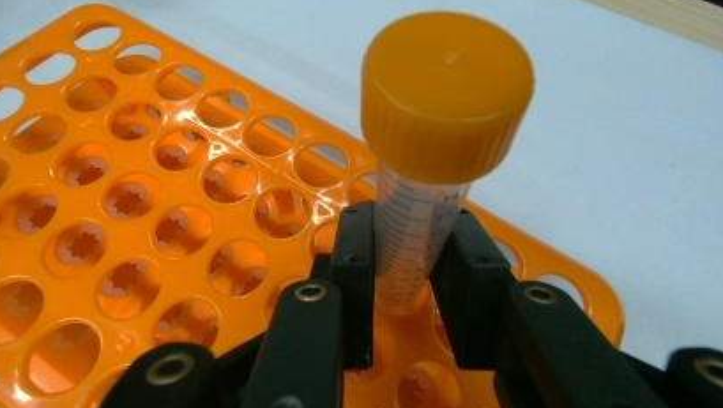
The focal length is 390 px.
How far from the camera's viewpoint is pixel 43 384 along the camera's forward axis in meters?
0.104

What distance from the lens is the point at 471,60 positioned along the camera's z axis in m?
0.050

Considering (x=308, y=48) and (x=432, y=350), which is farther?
(x=308, y=48)

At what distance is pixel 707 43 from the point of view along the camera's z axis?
250 mm

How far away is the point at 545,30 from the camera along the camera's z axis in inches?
9.73

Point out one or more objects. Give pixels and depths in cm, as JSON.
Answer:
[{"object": "orange rack", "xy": [122, 211], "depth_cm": 13.0}]

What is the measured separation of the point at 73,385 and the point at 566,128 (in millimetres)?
238

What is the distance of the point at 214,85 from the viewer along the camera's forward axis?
0.488 feet

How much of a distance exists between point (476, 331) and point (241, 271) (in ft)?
0.253

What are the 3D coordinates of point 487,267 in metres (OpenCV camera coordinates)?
(0.023, 0.012, 0.070)

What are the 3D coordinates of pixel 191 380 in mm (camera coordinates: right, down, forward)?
(-24, 25, 53)

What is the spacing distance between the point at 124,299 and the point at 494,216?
12.0 cm

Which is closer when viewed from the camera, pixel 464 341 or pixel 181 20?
pixel 464 341

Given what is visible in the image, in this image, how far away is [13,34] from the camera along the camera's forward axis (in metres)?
0.220

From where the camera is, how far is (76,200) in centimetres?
12.4

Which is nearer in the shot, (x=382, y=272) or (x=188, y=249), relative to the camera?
(x=382, y=272)

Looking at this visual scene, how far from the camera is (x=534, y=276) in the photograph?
0.403 feet

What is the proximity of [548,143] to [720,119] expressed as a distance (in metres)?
0.107
